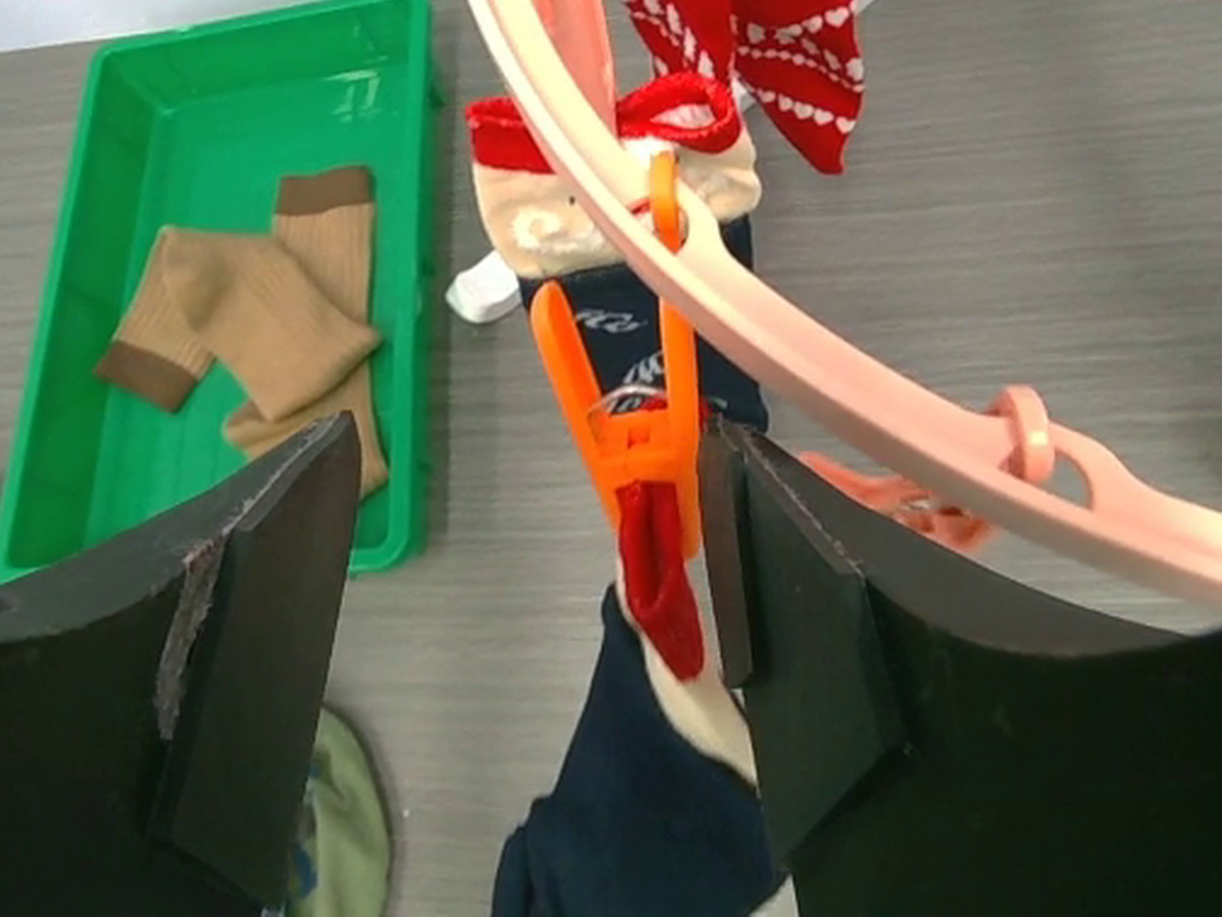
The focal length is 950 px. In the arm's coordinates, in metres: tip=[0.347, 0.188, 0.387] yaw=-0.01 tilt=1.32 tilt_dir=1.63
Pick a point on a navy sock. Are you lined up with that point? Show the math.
Navy sock: at (675, 806)
Going straight down, the gripper lands at: (720, 673)
Gap right in the image ≈ 0.013 m (as if seen from straight overhead; perspective puts the point's pixel left of the landing spot)
Gap up in the image ≈ -0.053 m
Image right, in the arm's axes = (cos(yaw), sin(yaw)) = (cos(-0.01), sin(-0.01)) = (1.000, -0.010)
Image up, in the arm's axes = (-sin(yaw), cos(yaw)) = (0.010, 1.000)
Move = gap right * image right + gap up * image up = 0.013 * (1.000, -0.010) + (-0.053) * (0.010, 1.000) = (0.012, -0.053) m
Target = tip + move = (0.347, 0.188) + (0.012, -0.053) = (0.359, 0.135) m
Distance to move = sqrt(0.012^2 + (-0.053)^2) = 0.054 m
Lined up (within 0.02 m)? 0.054 >= 0.02, so no
